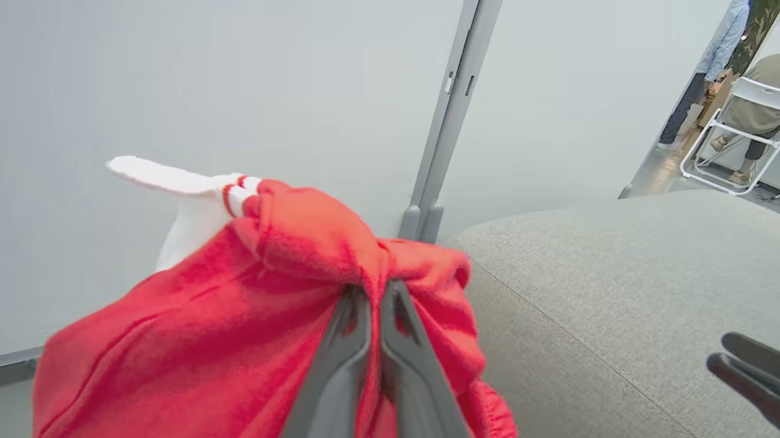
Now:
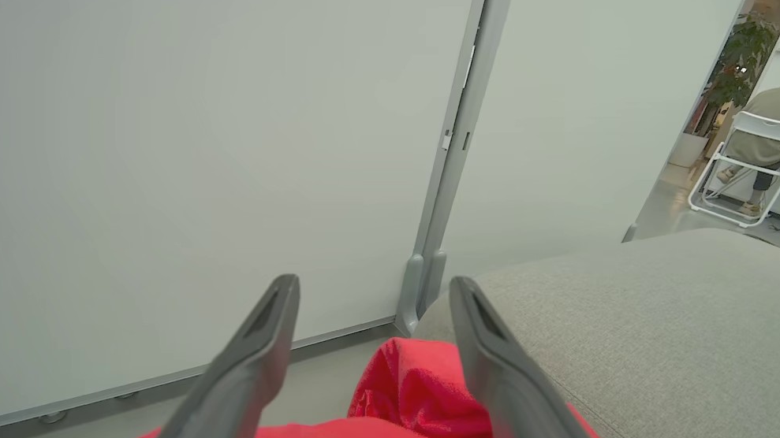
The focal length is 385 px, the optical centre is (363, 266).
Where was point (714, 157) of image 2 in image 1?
[710, 123]
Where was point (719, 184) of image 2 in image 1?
[712, 152]
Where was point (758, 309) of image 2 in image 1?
[755, 264]
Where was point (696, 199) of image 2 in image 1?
[687, 166]
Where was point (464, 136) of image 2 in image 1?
[467, 80]
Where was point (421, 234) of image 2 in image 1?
[419, 183]
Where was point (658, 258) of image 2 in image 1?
[658, 213]
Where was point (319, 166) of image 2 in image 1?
[317, 103]
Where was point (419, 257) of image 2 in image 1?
[416, 209]
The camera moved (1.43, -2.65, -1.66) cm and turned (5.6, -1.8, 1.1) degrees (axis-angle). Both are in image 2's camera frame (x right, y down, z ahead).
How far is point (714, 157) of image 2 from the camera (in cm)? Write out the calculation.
In image 1: (710, 123)
Lens distortion: too large to triangulate
Estimated depth ≈ 285.3 cm
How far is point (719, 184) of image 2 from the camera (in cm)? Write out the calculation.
In image 1: (712, 152)
Lens distortion: too large to triangulate
Estimated depth ≈ 315.7 cm
